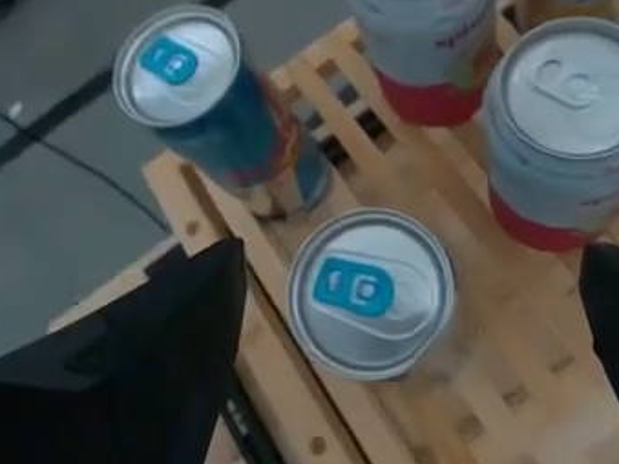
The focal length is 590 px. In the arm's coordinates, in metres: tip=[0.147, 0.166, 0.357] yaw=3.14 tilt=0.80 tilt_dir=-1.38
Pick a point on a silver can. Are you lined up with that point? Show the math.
Silver can: at (373, 278)
Going straight down, the gripper lands at: (479, 380)
Offset right in the image ~ -0.025 m
Offset up in the image ~ 0.018 m
Image right, in the arm's axes = (cos(yaw), sin(yaw)) = (cos(3.14), sin(3.14)) = (-1.000, 0.002)
Image up, in the arm's axes = (-sin(yaw), cos(yaw)) = (-0.002, -1.000)
Move = offset right * image right + offset up * image up = -0.025 * (-1.000, 0.002) + 0.018 * (-0.002, -1.000) = (0.025, -0.018) m
Goal = tip + move = (0.147, 0.166) + (0.025, -0.018) = (0.172, 0.148) m
Length of the move = sqrt(0.025**2 + (-0.018)**2) = 0.031 m
Lined up (within 0.02 m)? 0.031 >= 0.02, so no
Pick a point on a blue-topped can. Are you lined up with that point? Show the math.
Blue-topped can: at (190, 90)
Going straight down, the gripper lands at: (479, 380)
Offset right in the image ~ -0.093 m
Offset up in the image ~ 0.092 m
Image right, in the arm's axes = (cos(yaw), sin(yaw)) = (cos(3.14), sin(3.14)) = (-1.000, 0.002)
Image up, in the arm's axes = (-sin(yaw), cos(yaw)) = (-0.002, -1.000)
Move = offset right * image right + offset up * image up = -0.093 * (-1.000, 0.002) + 0.092 * (-0.002, -1.000) = (0.093, -0.092) m
Goal = tip + move = (0.147, 0.166) + (0.093, -0.092) = (0.240, 0.074) m
Length of the move = sqrt(0.093**2 + (-0.092)**2) = 0.131 m
Lined up (within 0.02 m)? 0.131 >= 0.02, so no
